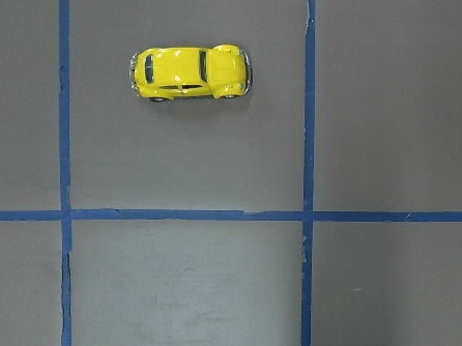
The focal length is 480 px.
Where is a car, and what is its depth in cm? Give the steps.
Pixel: (164, 73)
Endpoints: (131, 75), (251, 70)
Span in the image = sqrt((251 - 131)^2 + (75 - 70)^2) = 120 px
True span ≈ 11.3 cm
Depth = focal length * true span / span in the image = 480 * 11.3 / 120 = 45.2 cm
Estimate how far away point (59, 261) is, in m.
0.481
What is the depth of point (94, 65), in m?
0.472
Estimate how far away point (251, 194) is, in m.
0.481
